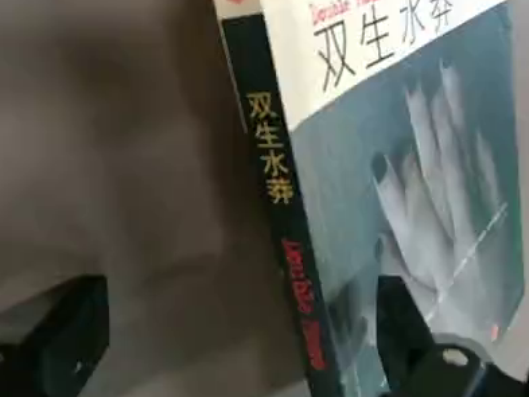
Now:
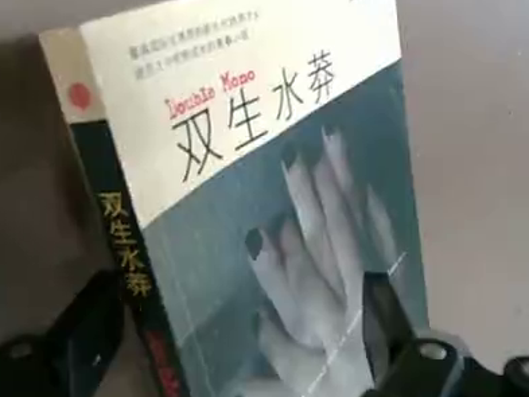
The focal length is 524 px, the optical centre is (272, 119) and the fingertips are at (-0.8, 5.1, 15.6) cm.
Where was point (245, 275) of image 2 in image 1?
[371, 198]
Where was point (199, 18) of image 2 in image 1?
out of view
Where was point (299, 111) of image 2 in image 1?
[421, 37]
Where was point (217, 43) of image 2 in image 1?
out of view
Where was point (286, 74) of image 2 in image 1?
out of view
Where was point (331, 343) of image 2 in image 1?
[441, 284]
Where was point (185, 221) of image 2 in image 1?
[323, 132]
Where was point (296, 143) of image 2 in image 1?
[417, 70]
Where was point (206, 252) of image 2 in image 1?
[340, 168]
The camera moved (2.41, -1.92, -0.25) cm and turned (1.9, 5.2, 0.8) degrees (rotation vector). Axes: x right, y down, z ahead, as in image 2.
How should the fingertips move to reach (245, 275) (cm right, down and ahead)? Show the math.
Same point in image 1: (371, 198)
Lens distortion: small
Without the rotation = (371, 198) rotated by (-1.9, -5.2, -0.8) degrees = (324, 214)
Disparity in x = 324 − 245 = 79 px
Pixels from centre = 324 − 272 = 52 px
Depth = (focal length × move right − pixels from centre × move ahead) ÷ disparity = (524 × 2.41 − 52 × (-0.25)) ÷ 79 = (1262.84 − (-13)) ÷ 79 = 1275.84 ÷ 79 = 16.1 cm
Right of the camera = (x − centre x) × depth ÷ focal length = (245 − 272) × 16.1 ÷ 524 = -0.8 cm
Down from the camera = (y − centre y) × depth ÷ focal length = (275 − 119) × 16.1 ÷ 524 = 4.8 cm
From the fingertips = (right, down, depth) − fingertips = (-0.8, 4.8, 16.1) − (-0.8, 5.1, 15.6) = (0.0, -0.3, 0.5) cm
Between the fingers? maybe
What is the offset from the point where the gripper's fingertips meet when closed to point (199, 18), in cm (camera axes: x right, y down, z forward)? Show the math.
Same point in image 1: out of view, so can't triangulate
Depth ≈ 14.2 cm
Right of the camera = (x − centre x) × depth ÷ focal length = (199 − 272) × 14.2 ÷ 524 = -2.0 cm
Down from the camera = (y − centre y) × depth ÷ focal length = (18 − 119) × 14.2 ÷ 524 = -2.7 cm
From the fingertips = (right, down, depth) − fingertips = (-2.0, -2.7, 14.2) − (-0.8, 5.1, 15.6) = (-1.2, -7.8, -1.4) cm
Between the fingers? no
